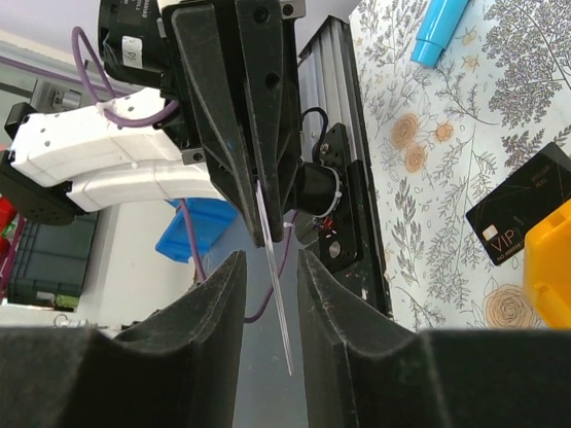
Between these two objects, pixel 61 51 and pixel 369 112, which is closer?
pixel 369 112

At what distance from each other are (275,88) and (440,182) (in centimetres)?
23.0

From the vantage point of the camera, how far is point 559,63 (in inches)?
11.84

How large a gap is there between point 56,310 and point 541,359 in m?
2.49

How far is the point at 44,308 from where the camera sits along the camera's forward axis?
211.8cm

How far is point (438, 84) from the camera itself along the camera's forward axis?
0.40 m

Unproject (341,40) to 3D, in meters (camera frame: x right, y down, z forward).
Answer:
(0.084, -0.264, 0.608)

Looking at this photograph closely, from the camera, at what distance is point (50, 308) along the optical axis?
6.963ft

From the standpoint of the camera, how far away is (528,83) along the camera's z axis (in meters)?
0.32

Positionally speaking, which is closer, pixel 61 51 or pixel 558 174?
pixel 558 174

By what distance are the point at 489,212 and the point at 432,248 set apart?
0.06 m

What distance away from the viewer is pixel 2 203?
2135 millimetres

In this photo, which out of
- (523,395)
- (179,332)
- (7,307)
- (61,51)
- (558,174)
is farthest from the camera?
(7,307)

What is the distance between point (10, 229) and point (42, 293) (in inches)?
15.57

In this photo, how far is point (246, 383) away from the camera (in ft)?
2.04

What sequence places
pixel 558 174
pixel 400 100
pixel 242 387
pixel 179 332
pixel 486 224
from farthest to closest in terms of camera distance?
1. pixel 242 387
2. pixel 400 100
3. pixel 486 224
4. pixel 558 174
5. pixel 179 332

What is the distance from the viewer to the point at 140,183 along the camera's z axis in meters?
0.44

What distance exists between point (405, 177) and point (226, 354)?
1.169 ft

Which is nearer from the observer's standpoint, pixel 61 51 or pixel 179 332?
pixel 179 332

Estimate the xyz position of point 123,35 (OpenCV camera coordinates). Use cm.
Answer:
(-11.0, -12.2, 26.8)

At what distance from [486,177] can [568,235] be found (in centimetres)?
13.8

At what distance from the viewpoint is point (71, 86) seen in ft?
2.30

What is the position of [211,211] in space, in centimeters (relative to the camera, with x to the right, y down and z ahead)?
(-14.7, -0.5, 79.6)
